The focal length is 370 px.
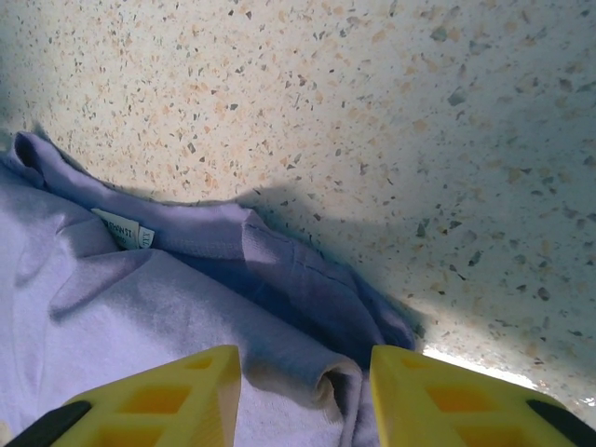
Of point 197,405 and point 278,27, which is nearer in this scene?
point 197,405

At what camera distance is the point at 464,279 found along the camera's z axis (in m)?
0.101

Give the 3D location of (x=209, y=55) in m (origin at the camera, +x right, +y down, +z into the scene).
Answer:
(-0.034, -0.065, 0.137)

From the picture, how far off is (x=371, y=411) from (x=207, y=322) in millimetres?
57

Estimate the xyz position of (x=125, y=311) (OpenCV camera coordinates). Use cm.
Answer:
(-6.4, 3.1, 13.2)

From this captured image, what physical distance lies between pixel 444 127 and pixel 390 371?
0.064m

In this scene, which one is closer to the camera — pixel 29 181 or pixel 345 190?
pixel 345 190

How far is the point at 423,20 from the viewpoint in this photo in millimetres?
96

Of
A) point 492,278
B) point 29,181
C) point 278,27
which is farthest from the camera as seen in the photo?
point 29,181

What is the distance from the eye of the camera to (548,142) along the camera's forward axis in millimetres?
86

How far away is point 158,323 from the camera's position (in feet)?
0.408

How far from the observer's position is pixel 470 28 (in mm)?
90

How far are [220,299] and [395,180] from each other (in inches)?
2.65

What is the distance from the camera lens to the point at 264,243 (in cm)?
12.2

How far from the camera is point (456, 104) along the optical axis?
3.73 inches

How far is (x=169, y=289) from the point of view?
130mm

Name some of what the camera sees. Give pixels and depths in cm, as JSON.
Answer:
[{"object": "shirt", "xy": [306, 372], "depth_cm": 9.3}]

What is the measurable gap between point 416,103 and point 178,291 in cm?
9.8
